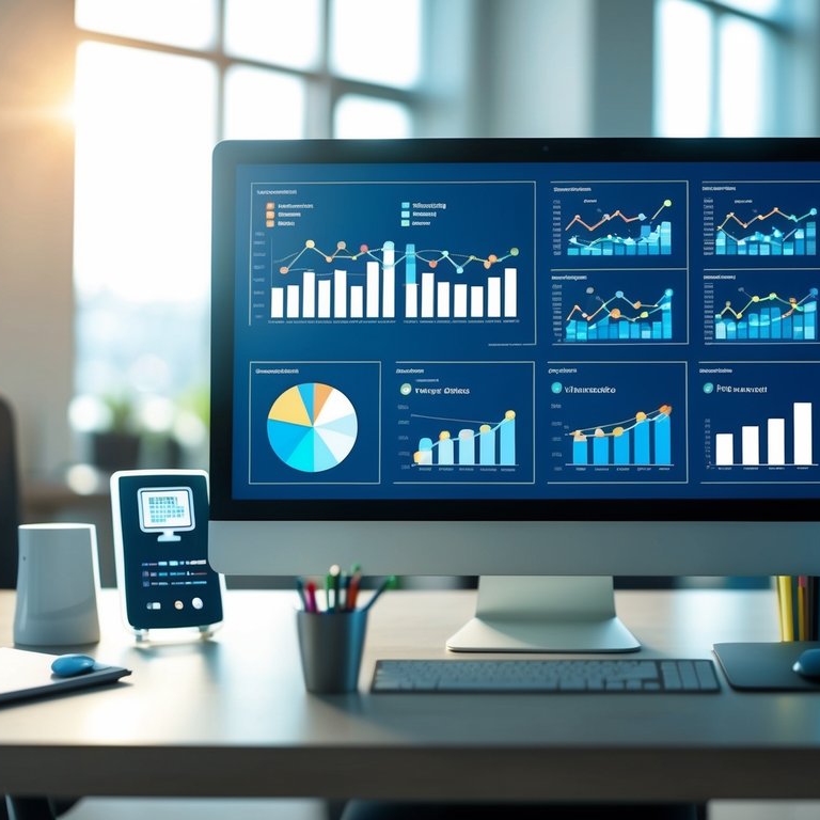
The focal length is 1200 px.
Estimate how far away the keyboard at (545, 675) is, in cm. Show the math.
Edges: (372, 675), (719, 677)
True size parallel to the image plane ≈ 33.0 cm
Size in the image = √((719 - 372)² + (677 - 675)²) = 347 px
Distance from the camera = focal length × true size / size in the image = 1200 × 33.0 / 347 = 114.1 cm
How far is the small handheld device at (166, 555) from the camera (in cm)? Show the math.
Edges: (160, 469), (174, 629)
True size parallel to the image plane ≈ 18.5 cm
Size in the image = √((174 - 160)² + (629 - 469)²) = 161 px
Distance from the camera = focal length × true size / size in the image = 1200 × 18.5 / 161 = 137.9 cm
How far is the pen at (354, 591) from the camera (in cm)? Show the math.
Edges: (357, 566), (349, 610)
True size parallel to the image plane ≈ 4.2 cm
Size in the image = √((357 - 349)² + (610 - 566)²) = 45 px
Distance from the camera = focal length × true size / size in the image = 1200 × 4.2 / 45 = 112.0 cm
